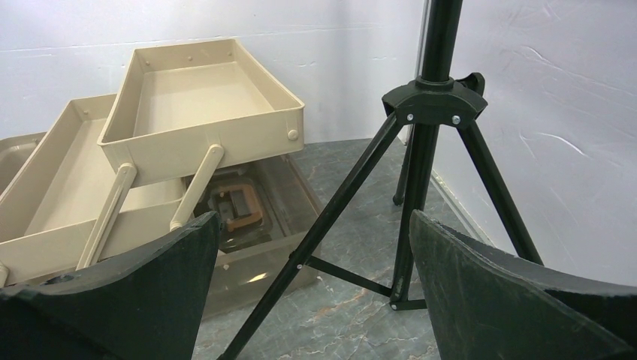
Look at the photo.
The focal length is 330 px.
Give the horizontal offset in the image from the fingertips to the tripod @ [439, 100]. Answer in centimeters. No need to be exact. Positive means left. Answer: -8
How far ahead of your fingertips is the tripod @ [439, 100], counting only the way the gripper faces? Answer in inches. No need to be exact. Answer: 4
